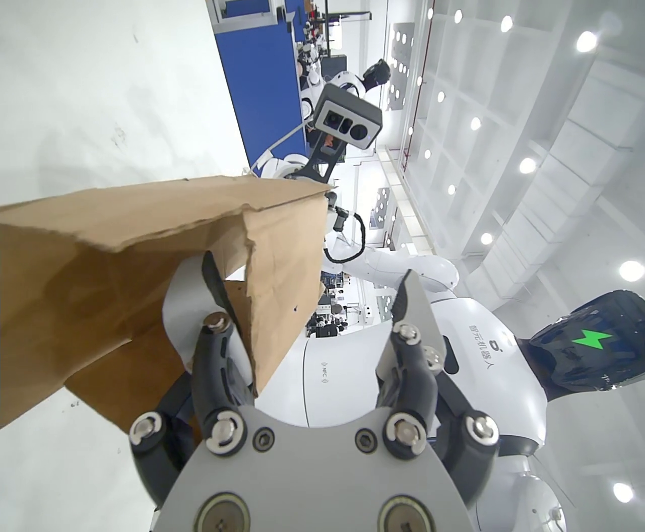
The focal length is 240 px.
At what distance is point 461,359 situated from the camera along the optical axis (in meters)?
0.394

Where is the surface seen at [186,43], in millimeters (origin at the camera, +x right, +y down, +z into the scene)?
(-208, -374, 365)

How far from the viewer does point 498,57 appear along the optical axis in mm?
3783

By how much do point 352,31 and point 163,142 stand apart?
667.0cm

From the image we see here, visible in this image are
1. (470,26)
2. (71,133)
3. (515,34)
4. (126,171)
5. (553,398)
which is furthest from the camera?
(470,26)

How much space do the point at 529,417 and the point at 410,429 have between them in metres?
0.483

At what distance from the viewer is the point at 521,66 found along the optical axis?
345.9 cm

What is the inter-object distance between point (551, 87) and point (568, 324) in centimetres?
493.4

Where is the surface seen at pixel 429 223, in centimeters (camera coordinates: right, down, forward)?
(289.8, -121.7, 600.4)

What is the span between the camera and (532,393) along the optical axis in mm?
383

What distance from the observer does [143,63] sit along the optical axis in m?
0.275

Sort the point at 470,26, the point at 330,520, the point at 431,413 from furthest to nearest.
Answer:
the point at 470,26, the point at 431,413, the point at 330,520

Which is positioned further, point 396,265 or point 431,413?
point 396,265

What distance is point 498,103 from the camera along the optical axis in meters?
3.970

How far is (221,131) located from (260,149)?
73.8cm

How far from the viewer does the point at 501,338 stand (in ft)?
1.353

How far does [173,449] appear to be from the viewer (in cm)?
6.5

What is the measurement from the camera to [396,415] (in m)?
0.063

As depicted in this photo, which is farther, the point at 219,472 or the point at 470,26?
the point at 470,26

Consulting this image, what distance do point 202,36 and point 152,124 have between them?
27.8 cm

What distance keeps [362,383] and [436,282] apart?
0.300m

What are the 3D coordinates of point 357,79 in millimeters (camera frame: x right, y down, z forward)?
(385, -1697, 2054)

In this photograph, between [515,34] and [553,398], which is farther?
[515,34]
